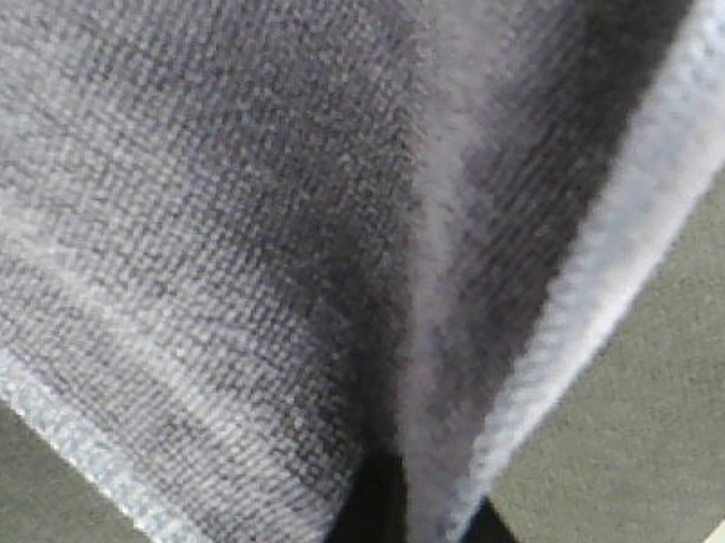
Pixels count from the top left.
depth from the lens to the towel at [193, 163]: 0.130 m
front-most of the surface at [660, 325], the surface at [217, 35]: the surface at [217, 35]
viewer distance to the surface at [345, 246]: 0.136 m
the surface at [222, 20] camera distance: 0.123 m
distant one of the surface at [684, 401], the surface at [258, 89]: the surface at [684, 401]
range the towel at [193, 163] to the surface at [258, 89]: 0.014 m
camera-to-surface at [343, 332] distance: 0.136 m
